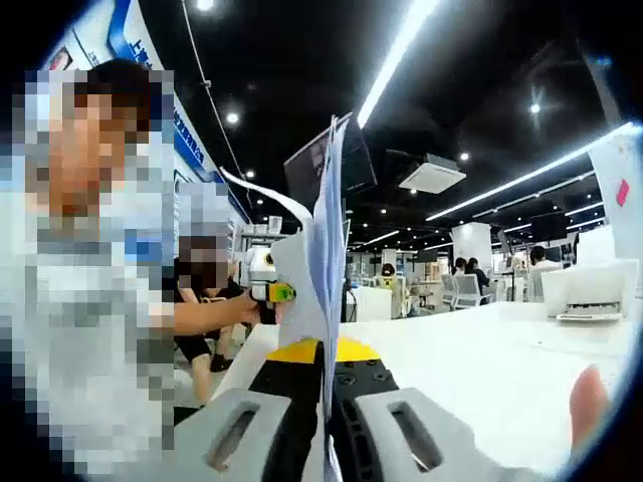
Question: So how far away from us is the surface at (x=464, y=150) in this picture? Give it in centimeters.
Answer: 261.5

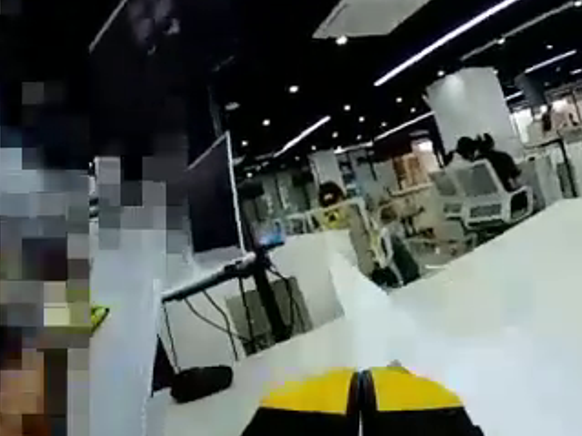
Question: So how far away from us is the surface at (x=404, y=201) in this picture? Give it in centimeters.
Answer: 475.7

